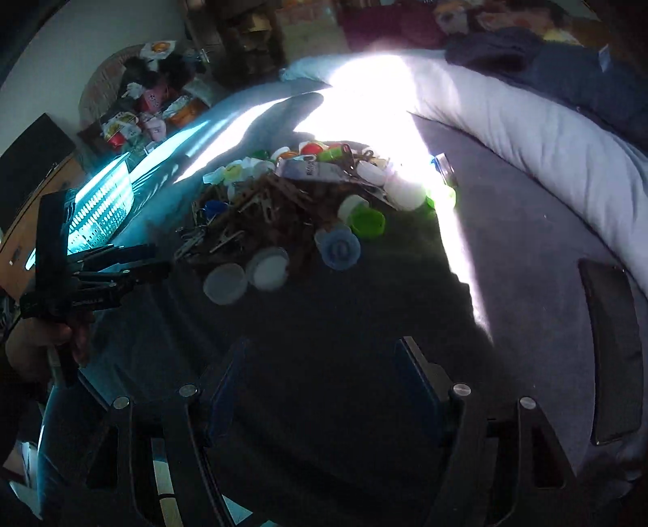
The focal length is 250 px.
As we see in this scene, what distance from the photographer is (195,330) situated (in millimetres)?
186

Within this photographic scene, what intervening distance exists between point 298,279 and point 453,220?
0.492 ft

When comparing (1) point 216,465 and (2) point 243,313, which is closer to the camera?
(1) point 216,465

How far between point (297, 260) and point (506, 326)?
17.1 cm

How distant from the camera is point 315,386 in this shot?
0.146 meters

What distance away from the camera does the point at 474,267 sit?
0.170 metres

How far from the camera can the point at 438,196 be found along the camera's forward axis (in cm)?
21.2

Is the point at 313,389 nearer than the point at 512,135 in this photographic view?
Yes

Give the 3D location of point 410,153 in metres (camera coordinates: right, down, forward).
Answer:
(0.119, -0.164, 0.297)

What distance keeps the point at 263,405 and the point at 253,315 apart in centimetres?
7.0

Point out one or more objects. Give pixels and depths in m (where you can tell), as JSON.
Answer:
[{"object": "perforated turquoise plastic basket", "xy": [105, 203]}, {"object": "flat black phone-like slab", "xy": [616, 349]}, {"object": "lime green cap", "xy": [367, 223], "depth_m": 0.210}]

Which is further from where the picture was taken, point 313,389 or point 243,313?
point 243,313

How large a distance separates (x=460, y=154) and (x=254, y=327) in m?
0.328

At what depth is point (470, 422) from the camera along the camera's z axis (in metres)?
0.054

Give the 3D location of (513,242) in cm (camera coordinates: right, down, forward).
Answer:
(17.0, -2.9, 17.3)

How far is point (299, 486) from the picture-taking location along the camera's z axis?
106mm

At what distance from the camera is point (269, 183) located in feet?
0.796

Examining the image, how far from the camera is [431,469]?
9.8cm
